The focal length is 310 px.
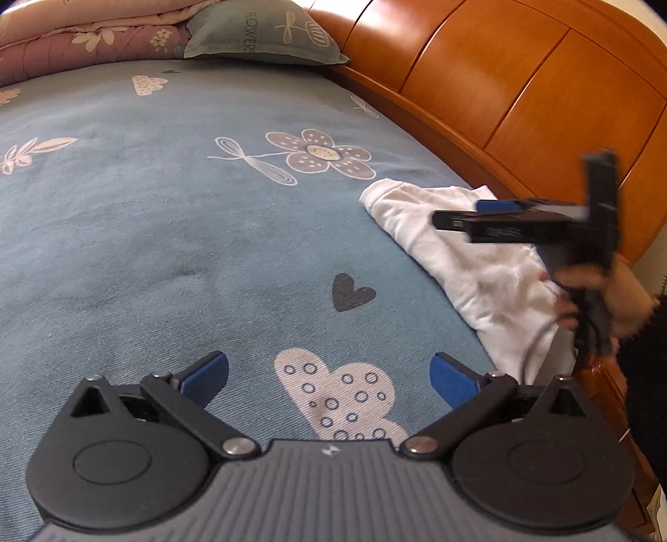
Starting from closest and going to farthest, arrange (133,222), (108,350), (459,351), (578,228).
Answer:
(108,350), (578,228), (133,222), (459,351)

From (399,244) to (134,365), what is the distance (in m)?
0.260

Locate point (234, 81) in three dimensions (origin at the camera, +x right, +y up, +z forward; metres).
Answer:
(-0.196, 0.409, 0.520)

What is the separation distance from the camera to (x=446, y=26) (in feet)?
1.658

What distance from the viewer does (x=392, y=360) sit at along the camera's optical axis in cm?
22.6

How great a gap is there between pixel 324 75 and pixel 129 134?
0.676 meters

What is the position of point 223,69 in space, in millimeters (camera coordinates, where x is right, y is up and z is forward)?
(-247, 495, 569)

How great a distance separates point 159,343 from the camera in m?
0.170

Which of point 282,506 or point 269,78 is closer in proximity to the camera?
point 282,506

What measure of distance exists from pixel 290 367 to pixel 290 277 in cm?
7.6

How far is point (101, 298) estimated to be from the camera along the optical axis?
170 millimetres

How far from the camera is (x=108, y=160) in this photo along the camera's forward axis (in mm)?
256

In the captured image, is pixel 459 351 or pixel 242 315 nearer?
pixel 242 315

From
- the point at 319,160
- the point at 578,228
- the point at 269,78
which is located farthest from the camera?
the point at 269,78

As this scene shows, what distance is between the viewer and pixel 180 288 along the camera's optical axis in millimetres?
201

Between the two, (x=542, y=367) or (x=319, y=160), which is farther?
(x=319, y=160)

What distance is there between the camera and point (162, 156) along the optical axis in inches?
11.40

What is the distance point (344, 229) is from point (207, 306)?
16.0cm

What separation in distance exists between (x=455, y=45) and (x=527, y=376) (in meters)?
0.682

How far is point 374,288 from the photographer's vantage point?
26.8 cm

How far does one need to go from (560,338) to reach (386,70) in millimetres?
712

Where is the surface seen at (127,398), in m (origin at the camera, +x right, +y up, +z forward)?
(-0.064, -0.037, 0.078)

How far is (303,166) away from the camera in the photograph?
371mm
